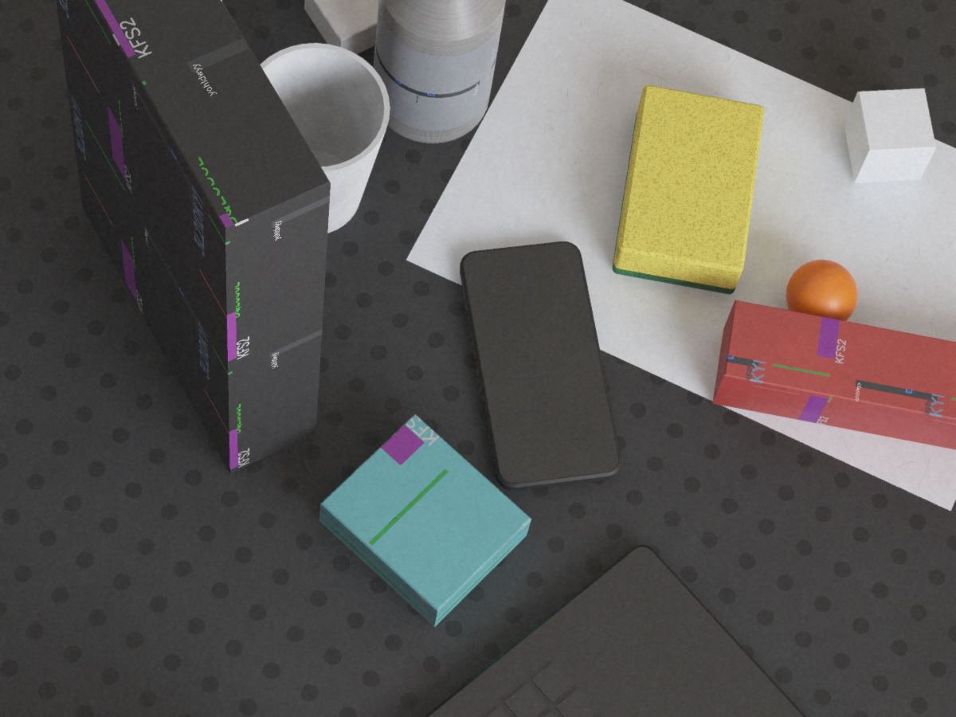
Taking depth into account, the box at (424, 519) and the cube at (889, 135) are 0.4 meters apart.
The z-distance from the camera to the ball at (822, 290) is 1.4 meters.
The spot at pixel (309, 131) has a depth from the camera of 1.5 meters.
The camera depth at the box at (424, 519) is 1.4 meters.
The estimated depth of the sponge at (689, 190) from the camera is 1.5 meters.
The vector from the ball at (822, 290) to the spot at pixel (76, 128) has a length of 0.4 meters.
The direct distance between the spot at pixel (571, 435) and the spot at pixel (309, 131) works out to 0.2 meters.
